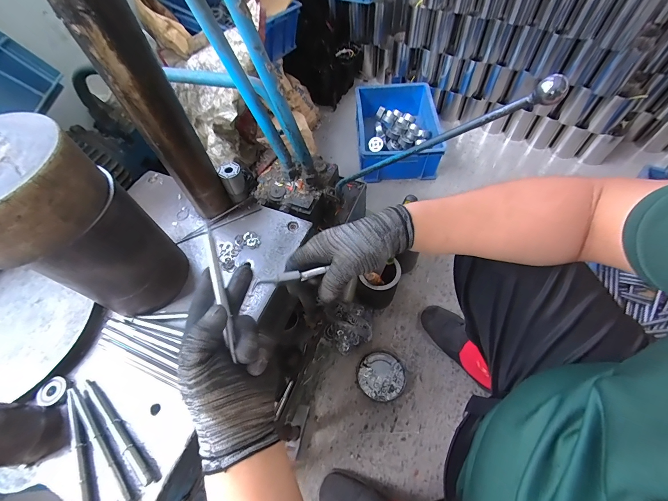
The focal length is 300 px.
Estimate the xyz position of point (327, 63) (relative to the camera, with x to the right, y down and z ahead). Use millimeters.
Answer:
(-28, -821, 1333)

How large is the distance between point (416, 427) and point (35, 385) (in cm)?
73.4

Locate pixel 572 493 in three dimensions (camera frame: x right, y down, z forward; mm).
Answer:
(193, 197, 246)

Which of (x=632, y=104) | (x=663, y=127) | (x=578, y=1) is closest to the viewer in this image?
(x=578, y=1)

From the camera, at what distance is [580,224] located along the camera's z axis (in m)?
0.336

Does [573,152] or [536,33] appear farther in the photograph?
[573,152]

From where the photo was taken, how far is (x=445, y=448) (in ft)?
2.360

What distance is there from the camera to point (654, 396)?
0.225 meters

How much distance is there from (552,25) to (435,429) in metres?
1.203

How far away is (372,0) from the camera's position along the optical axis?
1278 mm

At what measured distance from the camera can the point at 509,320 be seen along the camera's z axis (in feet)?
1.431

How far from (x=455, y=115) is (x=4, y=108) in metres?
1.375

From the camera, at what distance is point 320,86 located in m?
1.354

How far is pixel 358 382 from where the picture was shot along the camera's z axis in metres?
0.799

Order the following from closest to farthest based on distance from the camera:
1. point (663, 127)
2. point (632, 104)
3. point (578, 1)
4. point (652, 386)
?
point (652, 386), point (578, 1), point (632, 104), point (663, 127)

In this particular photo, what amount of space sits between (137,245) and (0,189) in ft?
0.448

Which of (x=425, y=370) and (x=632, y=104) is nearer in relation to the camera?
(x=425, y=370)

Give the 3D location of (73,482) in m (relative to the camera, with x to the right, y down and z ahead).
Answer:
(-0.310, 0.277, 0.363)

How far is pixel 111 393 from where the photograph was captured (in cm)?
40.4

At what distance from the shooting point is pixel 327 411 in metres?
0.766

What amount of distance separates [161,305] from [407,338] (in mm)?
627

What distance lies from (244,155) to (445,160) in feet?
2.617

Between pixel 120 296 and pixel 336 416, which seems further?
pixel 336 416
